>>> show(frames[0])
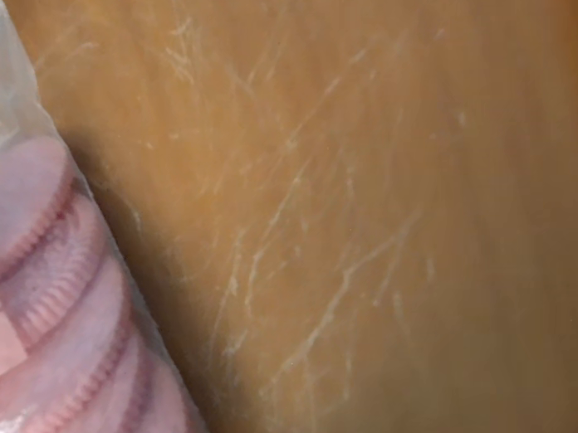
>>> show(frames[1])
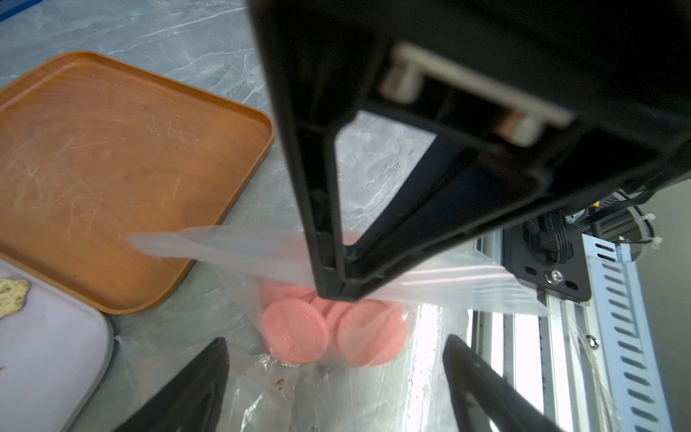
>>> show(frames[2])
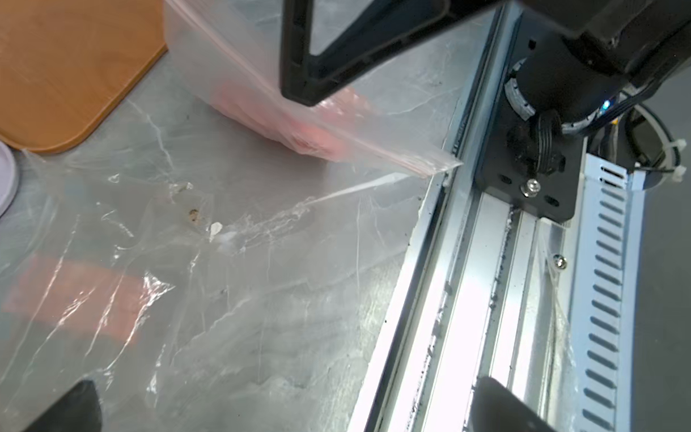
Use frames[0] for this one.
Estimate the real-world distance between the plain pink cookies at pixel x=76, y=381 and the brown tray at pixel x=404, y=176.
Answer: 6.1 cm
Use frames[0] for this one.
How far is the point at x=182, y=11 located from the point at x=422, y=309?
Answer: 7.4 cm
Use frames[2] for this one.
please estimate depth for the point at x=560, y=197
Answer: 30.9 cm
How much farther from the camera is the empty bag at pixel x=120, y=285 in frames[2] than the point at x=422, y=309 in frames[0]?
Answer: 13.3 cm
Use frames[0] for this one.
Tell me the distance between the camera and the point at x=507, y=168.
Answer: 8.4 cm
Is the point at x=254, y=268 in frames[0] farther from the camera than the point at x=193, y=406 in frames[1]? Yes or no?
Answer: yes
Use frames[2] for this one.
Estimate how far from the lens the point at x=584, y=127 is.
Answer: 32.2 cm
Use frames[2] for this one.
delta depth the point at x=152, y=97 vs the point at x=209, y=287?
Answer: 3.8 cm
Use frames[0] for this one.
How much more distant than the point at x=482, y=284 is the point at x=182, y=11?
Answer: 3.6 cm
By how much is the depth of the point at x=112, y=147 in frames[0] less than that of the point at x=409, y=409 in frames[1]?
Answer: 4.8 cm
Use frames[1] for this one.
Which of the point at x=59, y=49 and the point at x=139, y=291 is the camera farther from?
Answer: the point at x=59, y=49
